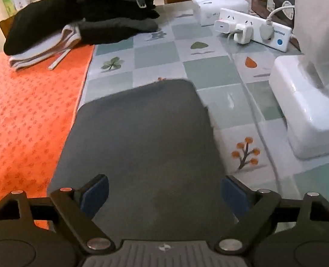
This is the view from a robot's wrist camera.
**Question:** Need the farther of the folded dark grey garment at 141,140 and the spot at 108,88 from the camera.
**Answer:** The spot at 108,88

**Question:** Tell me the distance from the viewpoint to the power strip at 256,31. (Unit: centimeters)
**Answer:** Approx. 45.7 cm

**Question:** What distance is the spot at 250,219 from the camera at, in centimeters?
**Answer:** Approx. 7.1 cm

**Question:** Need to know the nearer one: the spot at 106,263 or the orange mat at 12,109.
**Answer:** The spot at 106,263

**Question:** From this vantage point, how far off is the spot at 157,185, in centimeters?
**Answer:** Approx. 22.4 cm

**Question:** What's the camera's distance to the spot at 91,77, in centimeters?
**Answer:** Approx. 47.3 cm

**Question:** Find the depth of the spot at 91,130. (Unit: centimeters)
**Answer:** Approx. 28.6 cm

